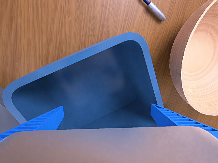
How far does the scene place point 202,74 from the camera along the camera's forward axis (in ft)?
0.79

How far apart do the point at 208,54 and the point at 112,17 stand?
0.677 feet

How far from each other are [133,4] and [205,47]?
0.544ft

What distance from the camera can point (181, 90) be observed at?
0.16 m

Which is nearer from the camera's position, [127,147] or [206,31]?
[127,147]

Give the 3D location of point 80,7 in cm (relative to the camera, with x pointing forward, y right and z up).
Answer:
(16.6, -4.1, 10.7)

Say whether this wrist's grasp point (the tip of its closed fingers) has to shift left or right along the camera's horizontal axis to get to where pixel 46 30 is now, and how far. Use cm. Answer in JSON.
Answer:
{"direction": "left", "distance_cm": 8.9}

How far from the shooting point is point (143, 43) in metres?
0.12

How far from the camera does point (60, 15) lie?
16.3 cm

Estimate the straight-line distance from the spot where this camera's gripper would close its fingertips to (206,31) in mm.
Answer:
235

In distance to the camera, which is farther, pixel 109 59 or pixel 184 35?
pixel 109 59

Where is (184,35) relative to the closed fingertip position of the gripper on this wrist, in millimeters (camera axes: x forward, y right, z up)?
(5, 98, 94)

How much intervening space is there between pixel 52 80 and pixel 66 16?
9.8 cm

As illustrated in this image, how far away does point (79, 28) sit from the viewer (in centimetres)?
17.3

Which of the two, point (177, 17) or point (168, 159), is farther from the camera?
point (177, 17)

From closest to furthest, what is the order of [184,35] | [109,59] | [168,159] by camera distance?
[168,159] → [184,35] → [109,59]

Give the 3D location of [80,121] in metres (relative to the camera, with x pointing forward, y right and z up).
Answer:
(0.217, -0.055, -0.075)

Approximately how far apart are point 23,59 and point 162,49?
0.23 metres

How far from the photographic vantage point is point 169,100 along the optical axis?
25.1 cm

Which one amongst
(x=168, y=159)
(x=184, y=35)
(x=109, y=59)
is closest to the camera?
(x=168, y=159)

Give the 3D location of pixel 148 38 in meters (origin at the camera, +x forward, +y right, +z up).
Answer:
(0.200, 0.069, 0.075)

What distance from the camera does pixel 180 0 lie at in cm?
19.2

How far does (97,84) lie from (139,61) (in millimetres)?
90

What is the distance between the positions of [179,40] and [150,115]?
0.375 ft

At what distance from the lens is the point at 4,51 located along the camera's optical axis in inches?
6.39

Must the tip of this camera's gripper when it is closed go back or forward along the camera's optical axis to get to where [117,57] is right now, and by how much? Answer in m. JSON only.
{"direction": "forward", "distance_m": 0.054}

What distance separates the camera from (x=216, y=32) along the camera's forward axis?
216 millimetres
